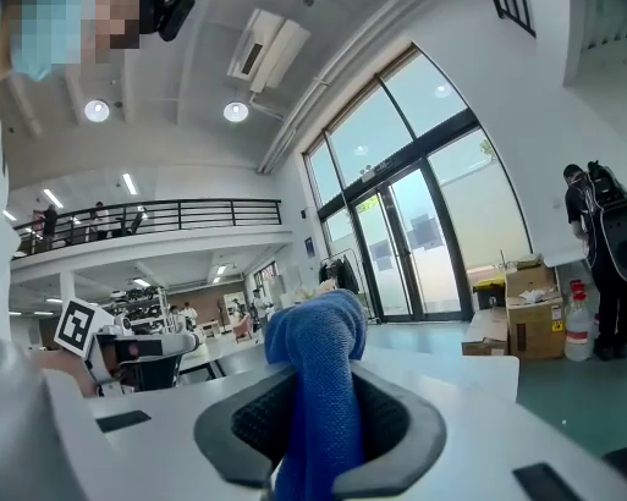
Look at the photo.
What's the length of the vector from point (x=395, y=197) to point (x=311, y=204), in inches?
Roughly 80.7 in.
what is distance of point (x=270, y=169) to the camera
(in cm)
Roughly 527.3 cm.
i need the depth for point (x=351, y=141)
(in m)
Roughly 3.434 m.
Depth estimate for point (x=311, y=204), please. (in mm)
Roughly 4328 mm.
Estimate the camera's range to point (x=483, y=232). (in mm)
Roughly 1783 mm.
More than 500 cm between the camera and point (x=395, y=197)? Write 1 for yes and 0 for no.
0
